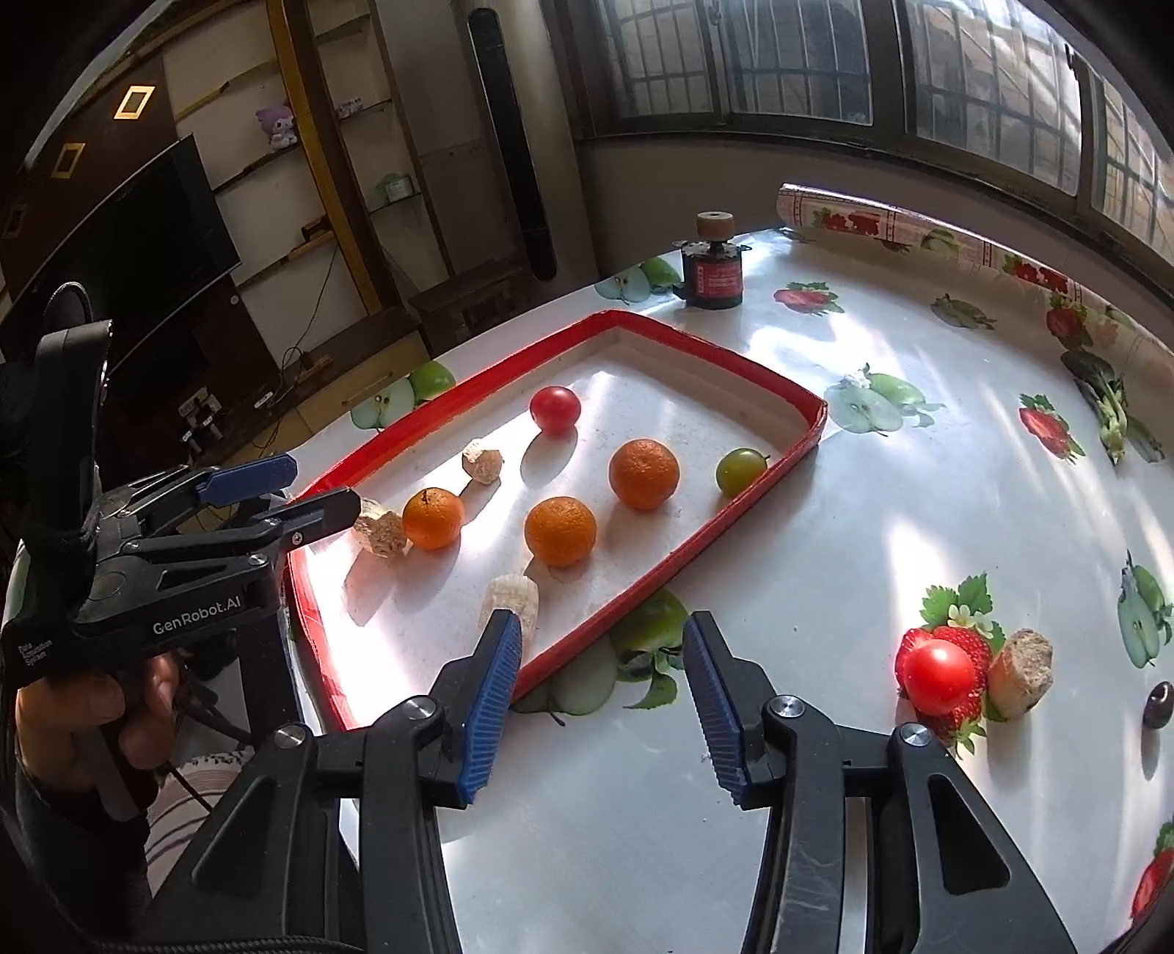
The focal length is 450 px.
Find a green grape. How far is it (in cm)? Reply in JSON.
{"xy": [742, 470], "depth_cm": 22.5}
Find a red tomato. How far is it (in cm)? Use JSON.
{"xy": [556, 409], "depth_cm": 28.0}
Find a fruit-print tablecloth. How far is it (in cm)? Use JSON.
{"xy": [918, 478], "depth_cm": 22.5}
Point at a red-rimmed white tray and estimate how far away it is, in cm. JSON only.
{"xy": [661, 573], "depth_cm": 19.0}
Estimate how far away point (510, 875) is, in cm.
13.4
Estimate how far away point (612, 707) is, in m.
0.18
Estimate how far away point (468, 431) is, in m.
0.32
